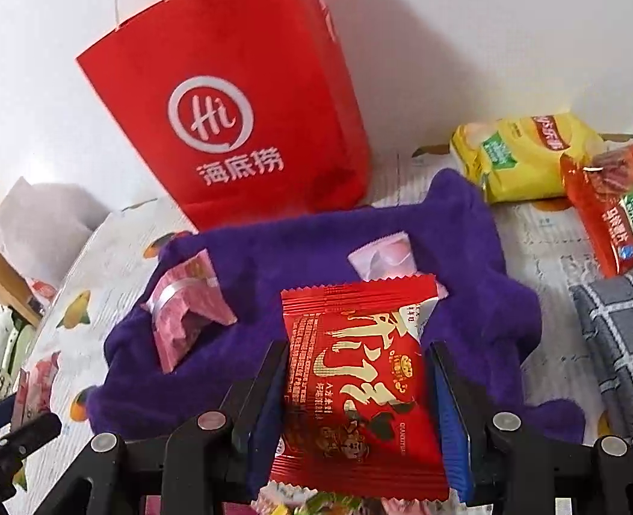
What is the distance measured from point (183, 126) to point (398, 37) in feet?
0.803

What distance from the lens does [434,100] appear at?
0.395 m

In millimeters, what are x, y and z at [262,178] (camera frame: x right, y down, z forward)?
(-57, -81, 373)

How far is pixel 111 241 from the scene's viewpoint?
21.29 inches

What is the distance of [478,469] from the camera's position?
0.062 metres

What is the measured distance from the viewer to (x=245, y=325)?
12.85 inches

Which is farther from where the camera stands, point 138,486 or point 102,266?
point 102,266

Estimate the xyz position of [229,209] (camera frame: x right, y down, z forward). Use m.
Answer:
(-0.101, -0.055, 0.419)

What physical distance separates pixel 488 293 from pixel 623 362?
4.17 inches

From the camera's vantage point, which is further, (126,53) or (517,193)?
(517,193)

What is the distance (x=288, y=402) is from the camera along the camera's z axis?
0.105 m

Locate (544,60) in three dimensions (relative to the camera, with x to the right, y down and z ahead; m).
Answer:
(0.255, -0.230, 0.322)

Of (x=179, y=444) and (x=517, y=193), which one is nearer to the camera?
(x=179, y=444)

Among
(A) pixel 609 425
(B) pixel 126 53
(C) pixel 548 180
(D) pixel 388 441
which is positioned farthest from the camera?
(C) pixel 548 180

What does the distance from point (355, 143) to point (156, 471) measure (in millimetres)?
356

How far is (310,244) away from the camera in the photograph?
0.355 meters

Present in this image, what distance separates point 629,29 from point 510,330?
0.399m

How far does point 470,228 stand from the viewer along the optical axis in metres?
0.280

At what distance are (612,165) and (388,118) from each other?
10.49 inches

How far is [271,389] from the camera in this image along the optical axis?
96 millimetres

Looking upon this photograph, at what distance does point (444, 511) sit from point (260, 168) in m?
0.333

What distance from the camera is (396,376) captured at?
0.103 m

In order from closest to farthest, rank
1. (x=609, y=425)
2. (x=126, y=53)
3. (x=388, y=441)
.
(x=388, y=441), (x=609, y=425), (x=126, y=53)
